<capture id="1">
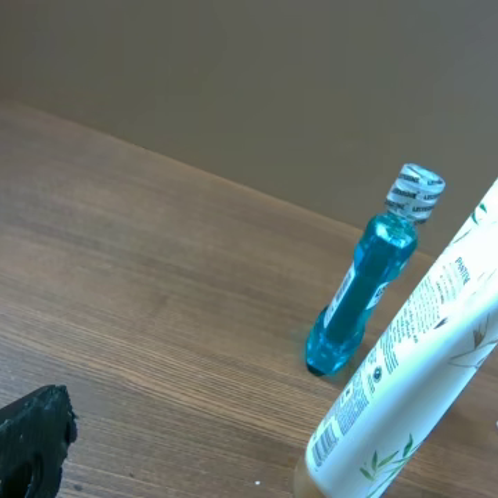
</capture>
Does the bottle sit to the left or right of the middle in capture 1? right
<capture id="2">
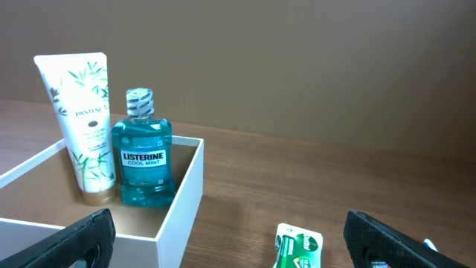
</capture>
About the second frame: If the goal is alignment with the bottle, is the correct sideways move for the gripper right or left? left
